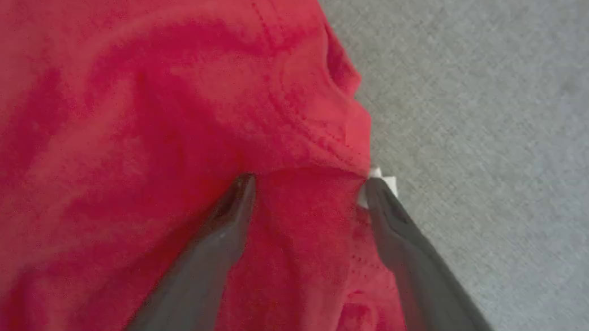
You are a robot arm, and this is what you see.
I want to know how far the spot at pixel 409,160 is from the camera. Answer in cm. A rough figure will do.
11
I want to know how far the spot at pixel 504,21 is from the camera. Answer in cm. A rough figure will do.
9
I want to know how far the spot at pixel 525,234 is from the camera. Answer in cm. A rough figure will do.
12
I want to know how far the spot at pixel 280,330 is from the camera. Answer in cm. A rough figure will do.
11
I want to know how far the spot at pixel 388,50 is from the camera. Answer in cm. A rough figure will do.
9
I want to know how far the spot at pixel 470,46 is from the camera. Answer in cm. A rough figure will do.
10
Is the spot at pixel 414,157 less than 22 cm from the camera?
yes
Next, the distance between the spot at pixel 470,46 and the spot at pixel 280,330. Answer in cm. A rough figure will do.
13
